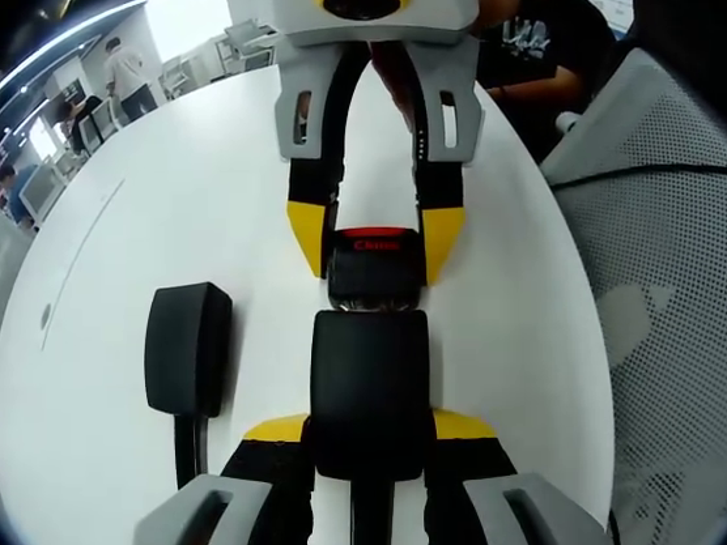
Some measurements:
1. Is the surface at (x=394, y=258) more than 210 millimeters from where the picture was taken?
no
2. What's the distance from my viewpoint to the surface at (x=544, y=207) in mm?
approximately 180 millimeters
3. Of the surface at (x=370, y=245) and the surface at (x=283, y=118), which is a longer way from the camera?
the surface at (x=370, y=245)
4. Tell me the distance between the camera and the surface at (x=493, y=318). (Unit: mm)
approximately 138 millimeters
